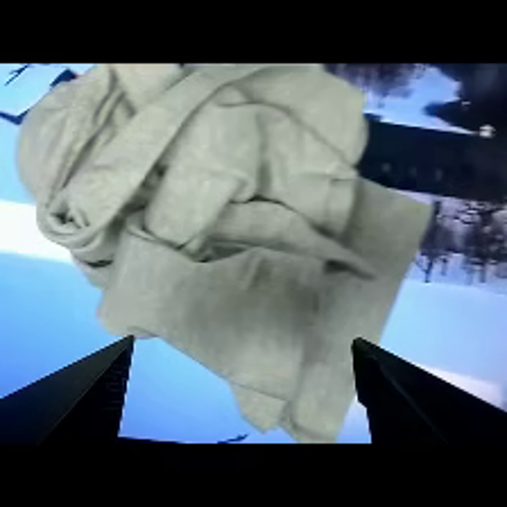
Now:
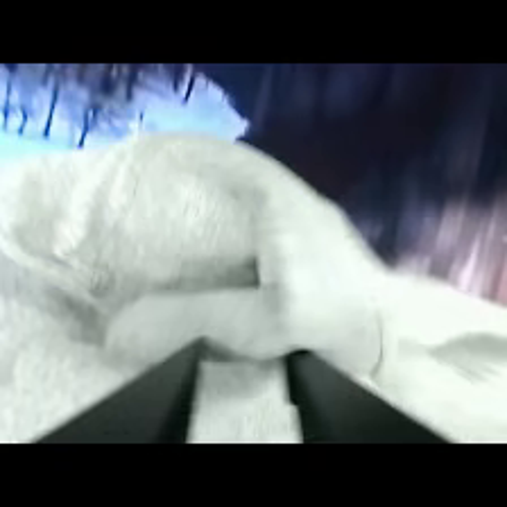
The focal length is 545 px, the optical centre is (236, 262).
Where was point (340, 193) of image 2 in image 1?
out of view
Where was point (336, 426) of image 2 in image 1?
on the gripper
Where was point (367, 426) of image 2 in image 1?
on the gripper
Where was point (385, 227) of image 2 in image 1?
out of view
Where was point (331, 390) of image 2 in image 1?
on the gripper
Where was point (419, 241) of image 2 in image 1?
out of view
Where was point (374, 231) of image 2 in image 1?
out of view
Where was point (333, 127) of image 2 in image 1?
out of view
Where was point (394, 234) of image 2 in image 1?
out of view
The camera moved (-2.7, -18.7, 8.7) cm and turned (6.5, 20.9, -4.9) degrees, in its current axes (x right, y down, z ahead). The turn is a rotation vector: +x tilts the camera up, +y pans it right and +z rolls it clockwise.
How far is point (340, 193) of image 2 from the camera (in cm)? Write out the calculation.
In image 1: out of view, so can't triangulate
Depth by eye ≈ 30.9 cm
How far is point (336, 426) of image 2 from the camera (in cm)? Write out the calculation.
In image 1: it moves with the camera, so can't triangulate
Depth by eye ≈ 12.1 cm
